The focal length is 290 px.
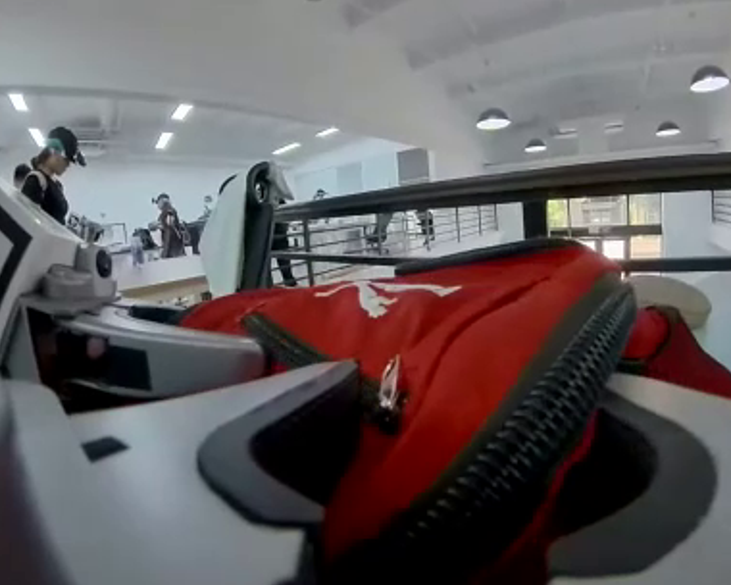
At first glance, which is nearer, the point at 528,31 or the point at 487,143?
the point at 528,31

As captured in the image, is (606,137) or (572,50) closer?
(572,50)

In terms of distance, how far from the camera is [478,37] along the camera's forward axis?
10.462ft

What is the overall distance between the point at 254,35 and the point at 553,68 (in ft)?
15.94

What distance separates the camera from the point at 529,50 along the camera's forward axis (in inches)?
125.22

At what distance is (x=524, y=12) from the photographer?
2.49 metres

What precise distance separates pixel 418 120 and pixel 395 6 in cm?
215.8

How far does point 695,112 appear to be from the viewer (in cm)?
263.7

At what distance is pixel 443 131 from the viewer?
5.23 meters

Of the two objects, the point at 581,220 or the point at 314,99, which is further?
the point at 581,220

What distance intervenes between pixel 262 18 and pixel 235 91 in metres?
0.97

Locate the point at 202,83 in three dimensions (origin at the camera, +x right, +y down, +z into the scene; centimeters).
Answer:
(-184.0, -203.4, 252.0)

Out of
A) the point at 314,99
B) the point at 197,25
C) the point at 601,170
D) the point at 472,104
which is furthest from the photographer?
the point at 472,104

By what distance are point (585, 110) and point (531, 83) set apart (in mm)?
1487

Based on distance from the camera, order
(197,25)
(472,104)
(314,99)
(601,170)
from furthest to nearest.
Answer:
(472,104), (314,99), (197,25), (601,170)

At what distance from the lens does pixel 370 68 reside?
3672 millimetres

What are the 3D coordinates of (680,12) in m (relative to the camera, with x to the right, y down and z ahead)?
(3.967, -3.563, 1.223)

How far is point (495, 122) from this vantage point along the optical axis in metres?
3.48

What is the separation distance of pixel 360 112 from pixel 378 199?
12.352ft

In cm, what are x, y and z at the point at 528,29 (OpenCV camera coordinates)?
(215.6, -373.1, 265.4)

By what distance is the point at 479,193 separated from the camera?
0.71 metres

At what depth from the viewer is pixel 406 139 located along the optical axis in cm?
465.9

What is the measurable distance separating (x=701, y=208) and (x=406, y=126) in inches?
266.46
